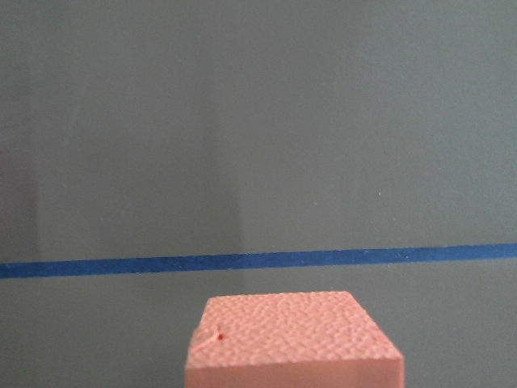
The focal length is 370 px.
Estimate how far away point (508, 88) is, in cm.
25.8
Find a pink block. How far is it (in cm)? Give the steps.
Location: (300, 339)
Edges: (191, 339), (388, 339)
Apparent span = 388 - 191 = 197 px
True span ≈ 5.8 cm
Distance from the camera = focal length · true span / apparent span = 370 · 5.8 / 197 = 10.9 cm
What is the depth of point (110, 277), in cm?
24.1
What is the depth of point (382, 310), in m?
0.248
